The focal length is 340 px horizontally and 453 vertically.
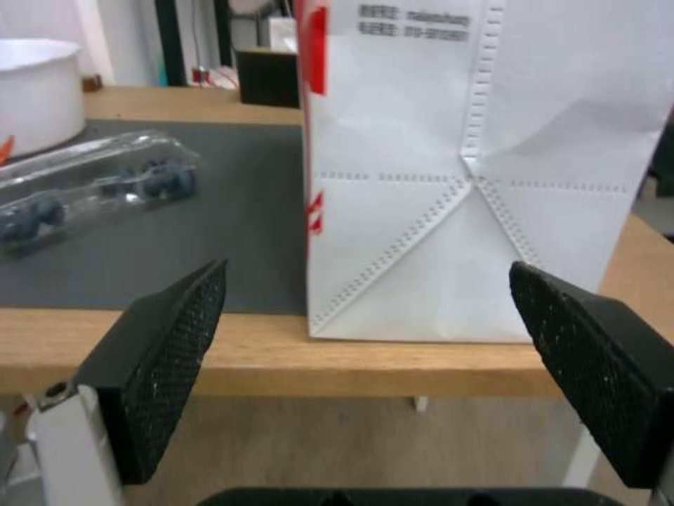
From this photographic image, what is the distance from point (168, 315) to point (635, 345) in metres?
0.113

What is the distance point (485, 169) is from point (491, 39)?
2.10 inches

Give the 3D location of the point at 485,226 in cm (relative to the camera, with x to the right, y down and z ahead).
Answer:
(9.3, -1.4, 21.5)

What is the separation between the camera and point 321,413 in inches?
47.64

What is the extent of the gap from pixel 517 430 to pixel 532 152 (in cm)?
124.3

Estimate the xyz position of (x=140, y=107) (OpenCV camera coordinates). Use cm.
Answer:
(-38.7, -21.9, 66.2)

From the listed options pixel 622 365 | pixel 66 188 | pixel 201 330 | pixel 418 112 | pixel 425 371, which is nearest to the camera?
pixel 622 365

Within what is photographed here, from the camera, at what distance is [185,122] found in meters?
0.594

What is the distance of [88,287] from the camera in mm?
281

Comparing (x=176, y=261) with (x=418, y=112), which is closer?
(x=418, y=112)

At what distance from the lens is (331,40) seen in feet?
0.556

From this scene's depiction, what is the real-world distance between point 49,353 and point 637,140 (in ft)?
1.266

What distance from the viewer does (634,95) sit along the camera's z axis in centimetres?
18.4

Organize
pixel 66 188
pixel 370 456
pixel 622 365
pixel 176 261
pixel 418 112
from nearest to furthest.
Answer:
pixel 622 365
pixel 418 112
pixel 176 261
pixel 66 188
pixel 370 456

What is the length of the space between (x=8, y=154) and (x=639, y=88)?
2.145 feet

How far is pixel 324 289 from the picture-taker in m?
0.226

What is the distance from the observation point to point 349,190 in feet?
0.657

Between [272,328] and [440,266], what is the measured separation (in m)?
0.127

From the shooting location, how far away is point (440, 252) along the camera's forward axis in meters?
0.221

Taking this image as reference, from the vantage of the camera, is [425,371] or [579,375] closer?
[579,375]

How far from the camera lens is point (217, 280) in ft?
0.370

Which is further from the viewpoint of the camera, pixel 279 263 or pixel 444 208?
pixel 279 263

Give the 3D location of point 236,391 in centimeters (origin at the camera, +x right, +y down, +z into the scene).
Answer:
(-7.2, 7.2, 24.0)
